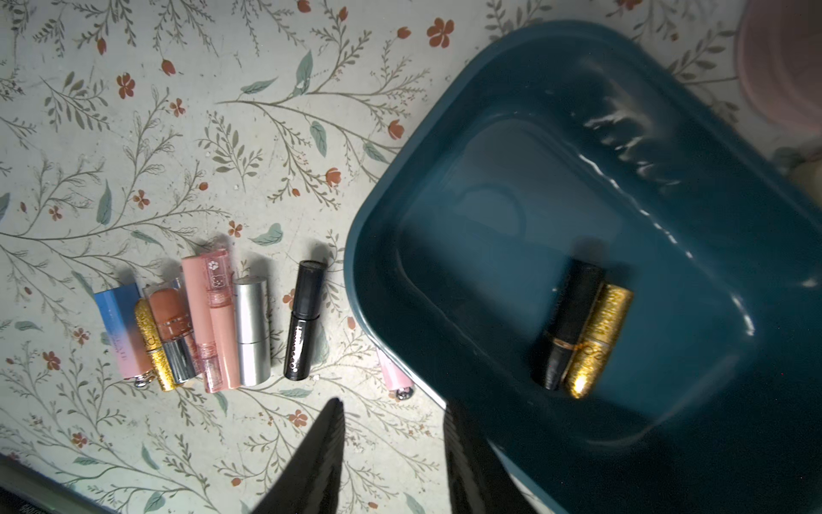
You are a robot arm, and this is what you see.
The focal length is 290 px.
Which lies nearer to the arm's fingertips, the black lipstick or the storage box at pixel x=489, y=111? The black lipstick
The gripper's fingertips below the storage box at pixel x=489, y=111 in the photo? Yes
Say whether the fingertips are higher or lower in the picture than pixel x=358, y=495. Higher
